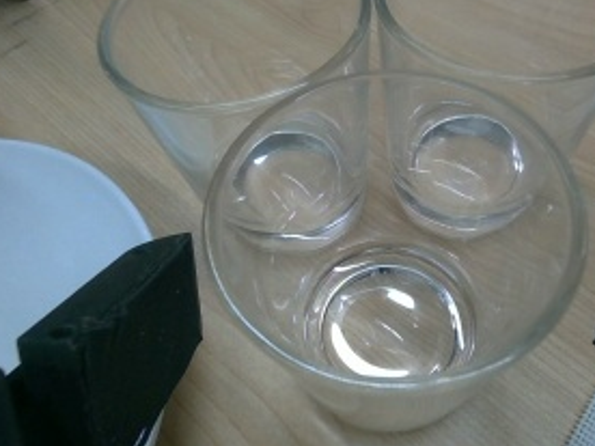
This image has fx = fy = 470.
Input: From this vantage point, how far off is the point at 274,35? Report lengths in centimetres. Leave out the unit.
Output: 17
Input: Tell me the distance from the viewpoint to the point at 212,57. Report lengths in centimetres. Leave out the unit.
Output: 17
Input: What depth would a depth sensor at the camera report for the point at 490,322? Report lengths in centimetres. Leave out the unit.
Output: 16
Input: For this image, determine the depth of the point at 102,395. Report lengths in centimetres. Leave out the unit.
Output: 7
